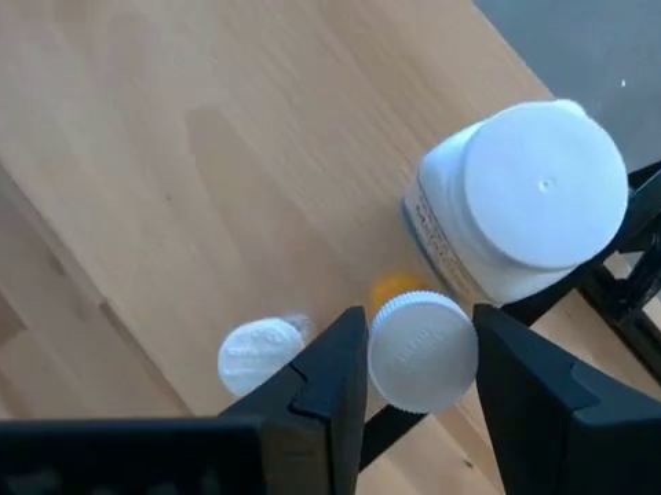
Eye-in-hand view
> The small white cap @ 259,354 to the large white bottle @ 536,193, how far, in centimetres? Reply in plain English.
The 3D distance between the small white cap @ 259,354 and the large white bottle @ 536,193 comes to 7.3 centimetres.
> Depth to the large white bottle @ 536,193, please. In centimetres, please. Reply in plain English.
From the viewpoint of this photo, the large white bottle @ 536,193 is 9.4 centimetres away.
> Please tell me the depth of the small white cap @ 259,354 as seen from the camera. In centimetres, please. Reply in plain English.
Looking through the camera, the small white cap @ 259,354 is about 10.6 centimetres away.
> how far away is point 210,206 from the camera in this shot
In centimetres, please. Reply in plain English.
The camera is separated from point 210,206 by 18.6 centimetres.
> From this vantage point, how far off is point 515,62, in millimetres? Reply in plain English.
The distance from the camera to point 515,62 is 188 millimetres.
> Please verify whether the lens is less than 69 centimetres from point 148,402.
yes
